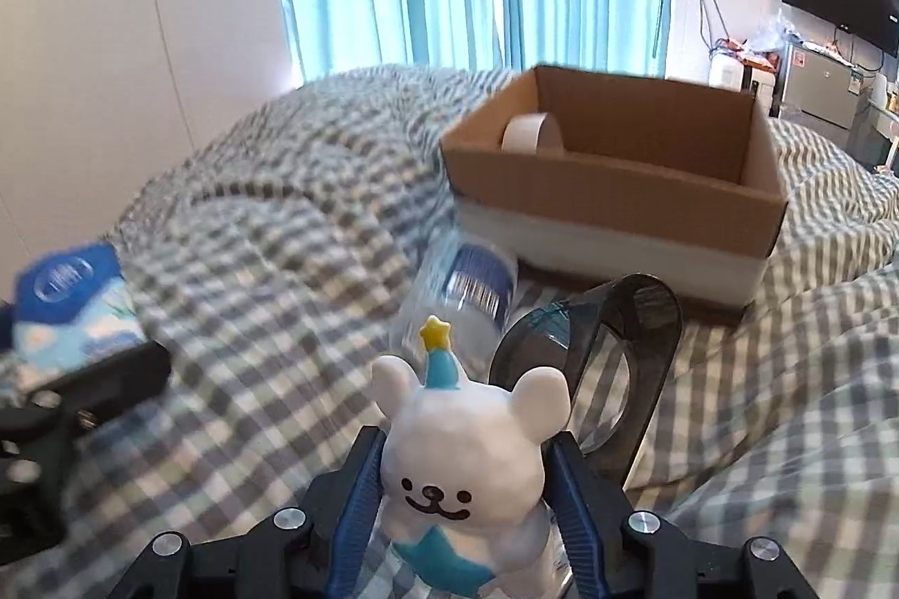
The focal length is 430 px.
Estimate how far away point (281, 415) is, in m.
0.17
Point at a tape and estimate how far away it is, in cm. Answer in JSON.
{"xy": [530, 134], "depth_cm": 30.6}
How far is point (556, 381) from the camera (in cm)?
9.9
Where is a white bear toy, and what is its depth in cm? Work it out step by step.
Pixel: (465, 515)
Edges: (383, 450), (543, 465)
Span in pixels = sqrt((543 - 383)**2 + (465 - 450)**2) = 161 px
True span ~ 3.9 cm
Distance from the camera = focal length * true span / span in pixels = 430 * 3.9 / 161 = 10.4 cm
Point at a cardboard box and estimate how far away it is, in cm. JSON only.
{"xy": [665, 184], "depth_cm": 20.3}
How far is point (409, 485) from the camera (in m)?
0.10
